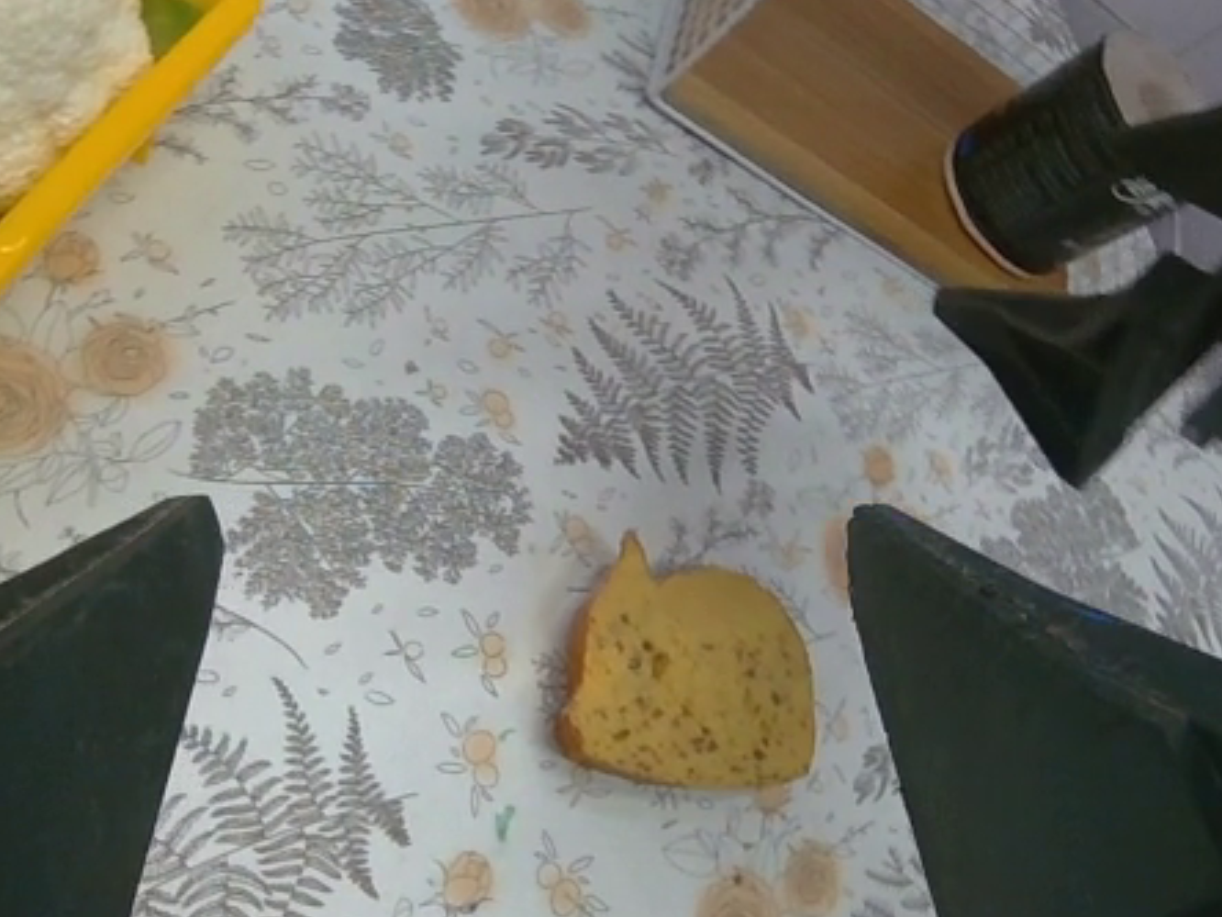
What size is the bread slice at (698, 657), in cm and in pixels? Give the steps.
Physical size ≈ 8.2 cm
Edges: (676, 782), (715, 571)
Size in the image = √((715 - 676)² + (782 - 571)²) = 215 px
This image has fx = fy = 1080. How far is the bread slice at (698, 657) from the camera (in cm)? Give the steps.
Depth = focal length × physical size / size in the image = 1080 × 8.2 / 215 = 41.2 cm
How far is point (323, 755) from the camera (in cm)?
35.4
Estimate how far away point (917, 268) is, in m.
0.59
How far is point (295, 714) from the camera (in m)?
0.35
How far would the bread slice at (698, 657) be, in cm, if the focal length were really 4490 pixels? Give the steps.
Depth = focal length × physical size / size in the image = 4490 × 8.2 / 215 = 171.2 cm
